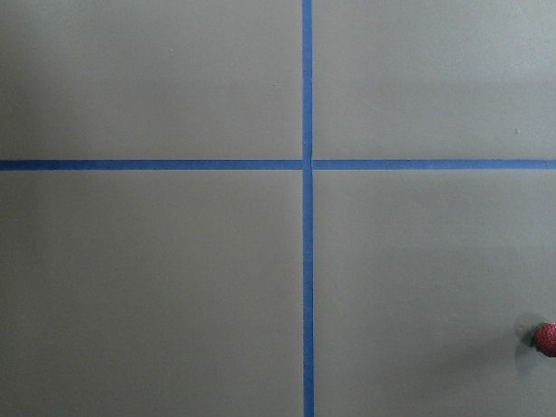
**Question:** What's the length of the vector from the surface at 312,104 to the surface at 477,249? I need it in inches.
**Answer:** 8 inches.

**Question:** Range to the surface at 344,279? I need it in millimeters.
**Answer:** 407 millimeters.

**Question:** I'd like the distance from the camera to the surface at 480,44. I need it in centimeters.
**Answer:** 41 centimeters.

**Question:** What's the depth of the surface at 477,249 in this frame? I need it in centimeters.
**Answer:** 41 centimeters.

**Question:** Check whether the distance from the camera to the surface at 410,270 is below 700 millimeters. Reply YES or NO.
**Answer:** YES.

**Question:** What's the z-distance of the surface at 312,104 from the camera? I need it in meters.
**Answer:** 0.41 meters.

